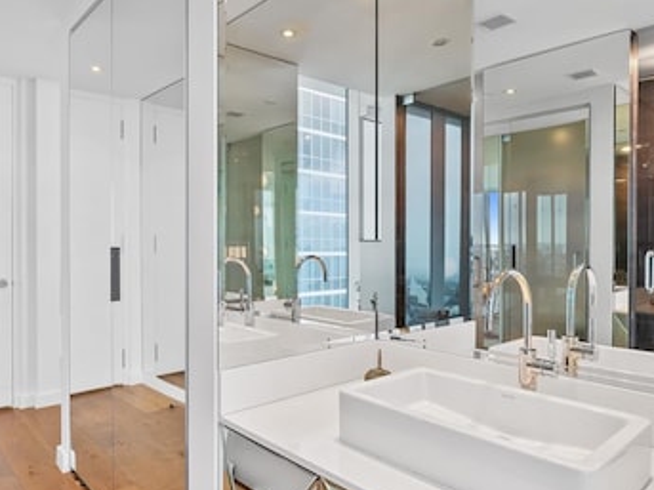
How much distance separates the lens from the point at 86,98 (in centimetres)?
257

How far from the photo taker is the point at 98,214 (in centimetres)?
258

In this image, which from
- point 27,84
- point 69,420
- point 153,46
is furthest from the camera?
point 27,84

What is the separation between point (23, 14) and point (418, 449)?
299cm

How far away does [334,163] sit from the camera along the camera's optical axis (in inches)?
77.6

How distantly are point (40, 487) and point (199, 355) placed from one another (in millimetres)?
1754

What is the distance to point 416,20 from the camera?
6.61 ft

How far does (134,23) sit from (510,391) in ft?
6.58

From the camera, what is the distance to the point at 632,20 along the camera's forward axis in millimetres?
1374

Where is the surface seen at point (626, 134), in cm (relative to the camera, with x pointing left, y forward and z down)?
(-76, 138, -29)

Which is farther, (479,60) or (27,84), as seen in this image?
(27,84)

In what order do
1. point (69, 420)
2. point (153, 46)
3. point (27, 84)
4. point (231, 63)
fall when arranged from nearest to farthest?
point (231, 63), point (153, 46), point (69, 420), point (27, 84)

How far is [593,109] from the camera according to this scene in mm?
1442

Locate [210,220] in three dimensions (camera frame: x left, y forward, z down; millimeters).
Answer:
(378, 1597, -80)

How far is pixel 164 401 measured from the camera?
198 cm

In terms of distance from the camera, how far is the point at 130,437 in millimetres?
2222

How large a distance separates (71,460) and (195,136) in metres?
2.20

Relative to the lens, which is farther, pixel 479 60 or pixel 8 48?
pixel 8 48

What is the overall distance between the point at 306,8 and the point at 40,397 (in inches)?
137

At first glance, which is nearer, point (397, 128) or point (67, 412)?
point (397, 128)

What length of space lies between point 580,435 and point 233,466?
0.95m

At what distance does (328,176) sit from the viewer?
6.43 ft

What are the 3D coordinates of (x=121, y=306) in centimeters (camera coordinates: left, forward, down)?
(97, 232, 28)
